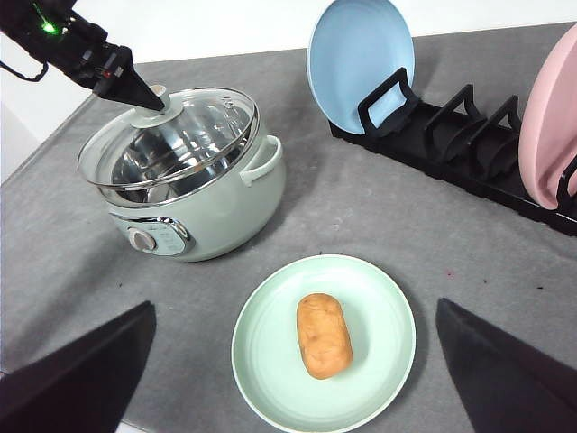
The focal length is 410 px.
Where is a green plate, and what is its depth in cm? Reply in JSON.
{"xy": [262, 356], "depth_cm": 45.8}
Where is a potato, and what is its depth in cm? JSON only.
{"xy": [324, 335], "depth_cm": 40.5}
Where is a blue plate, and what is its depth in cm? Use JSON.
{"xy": [356, 59], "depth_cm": 62.2}
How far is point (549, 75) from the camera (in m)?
0.36
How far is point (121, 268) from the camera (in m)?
0.62
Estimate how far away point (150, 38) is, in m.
1.03
